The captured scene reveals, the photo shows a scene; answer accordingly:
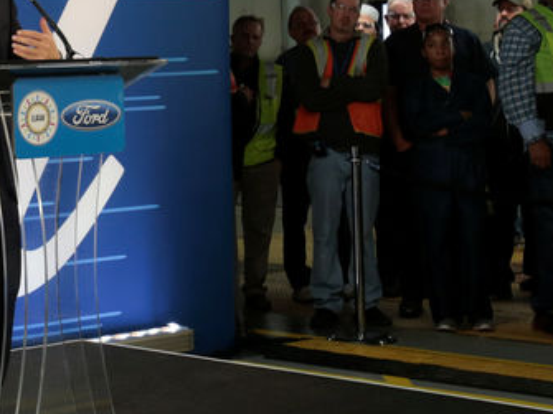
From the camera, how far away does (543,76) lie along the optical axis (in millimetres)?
6453

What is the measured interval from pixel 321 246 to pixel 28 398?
3339mm

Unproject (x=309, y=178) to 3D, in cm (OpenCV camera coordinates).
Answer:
(16, -14, 692)

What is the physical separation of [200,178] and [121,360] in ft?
3.64

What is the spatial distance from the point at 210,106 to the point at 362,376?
4.40ft

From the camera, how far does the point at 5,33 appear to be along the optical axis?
4.01 meters

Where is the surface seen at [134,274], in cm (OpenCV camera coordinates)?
(-60, 29, 606)

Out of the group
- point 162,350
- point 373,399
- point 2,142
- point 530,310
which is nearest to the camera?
point 2,142

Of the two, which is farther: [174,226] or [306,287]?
[306,287]

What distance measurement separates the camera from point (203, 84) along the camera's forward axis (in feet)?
20.4

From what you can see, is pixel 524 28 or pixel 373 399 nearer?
pixel 373 399

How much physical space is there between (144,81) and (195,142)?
37cm

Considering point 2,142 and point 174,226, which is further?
point 174,226

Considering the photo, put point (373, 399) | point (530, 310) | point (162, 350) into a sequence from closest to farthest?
point (373, 399)
point (162, 350)
point (530, 310)

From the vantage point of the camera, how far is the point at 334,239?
6846mm

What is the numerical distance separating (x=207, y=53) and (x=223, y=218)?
2.42 ft

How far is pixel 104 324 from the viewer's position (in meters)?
6.03

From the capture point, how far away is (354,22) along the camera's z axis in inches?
265

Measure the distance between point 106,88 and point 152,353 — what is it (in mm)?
2153

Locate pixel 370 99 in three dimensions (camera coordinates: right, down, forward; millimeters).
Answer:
(433, -495, 6588)

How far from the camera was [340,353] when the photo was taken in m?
6.26

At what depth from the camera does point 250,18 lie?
26.4 ft

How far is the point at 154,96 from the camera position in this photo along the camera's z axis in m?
6.05
